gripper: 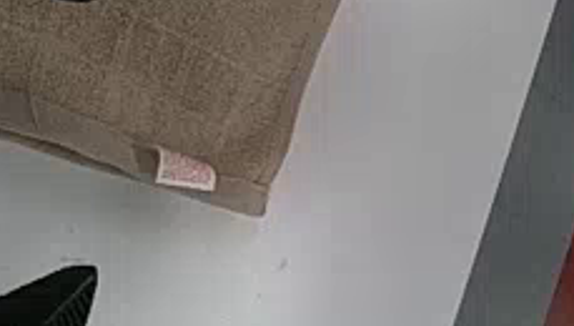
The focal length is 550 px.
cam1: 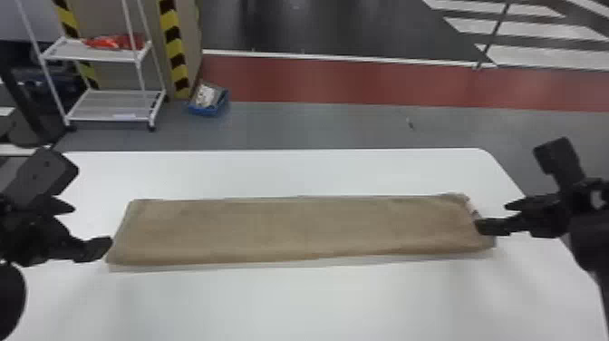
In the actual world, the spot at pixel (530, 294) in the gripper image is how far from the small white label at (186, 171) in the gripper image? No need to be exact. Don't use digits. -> seventy-three inches
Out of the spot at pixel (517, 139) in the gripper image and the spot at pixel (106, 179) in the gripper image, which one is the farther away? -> the spot at pixel (517, 139) in the gripper image
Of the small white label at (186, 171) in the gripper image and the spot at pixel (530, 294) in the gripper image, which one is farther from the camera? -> the spot at pixel (530, 294) in the gripper image
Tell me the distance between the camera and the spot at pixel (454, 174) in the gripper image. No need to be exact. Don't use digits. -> fifteen inches
